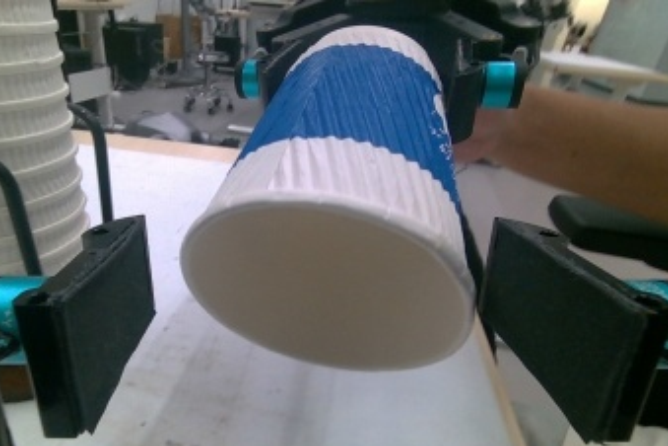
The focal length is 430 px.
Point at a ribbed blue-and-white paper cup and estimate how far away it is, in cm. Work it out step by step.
Pixel: (326, 271)
Endpoints: (194, 226), (453, 186)
Span in the image = √((453 − 194)² + (226 − 186)²) = 262 px
Actual span ≈ 6.2 cm
Depth = focal length × actual span ÷ span in the image = 430 × 6.2 ÷ 262 = 10.2 cm
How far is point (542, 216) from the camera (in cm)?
206.8
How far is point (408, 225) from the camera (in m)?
0.09
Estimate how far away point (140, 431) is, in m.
0.21
